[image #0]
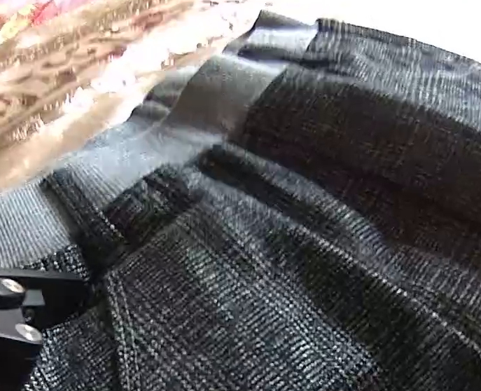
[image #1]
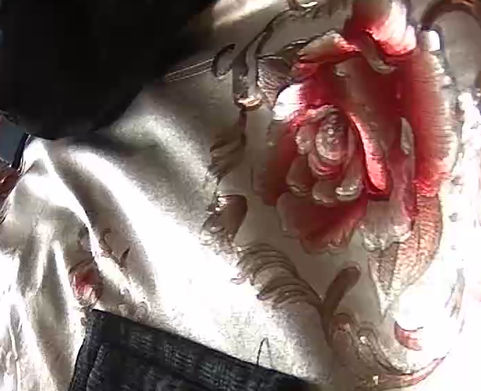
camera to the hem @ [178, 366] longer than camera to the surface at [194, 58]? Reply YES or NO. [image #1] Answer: NO
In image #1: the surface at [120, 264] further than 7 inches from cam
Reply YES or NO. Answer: YES
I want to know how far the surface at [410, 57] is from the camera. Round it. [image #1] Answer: 6 inches
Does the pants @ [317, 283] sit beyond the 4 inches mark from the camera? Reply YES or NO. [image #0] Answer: YES
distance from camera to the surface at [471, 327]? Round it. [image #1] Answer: 4 inches
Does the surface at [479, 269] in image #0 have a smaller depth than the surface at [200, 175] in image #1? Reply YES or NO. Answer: YES
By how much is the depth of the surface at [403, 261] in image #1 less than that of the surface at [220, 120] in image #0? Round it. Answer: 4 inches
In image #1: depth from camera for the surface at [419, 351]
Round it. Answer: 5 inches
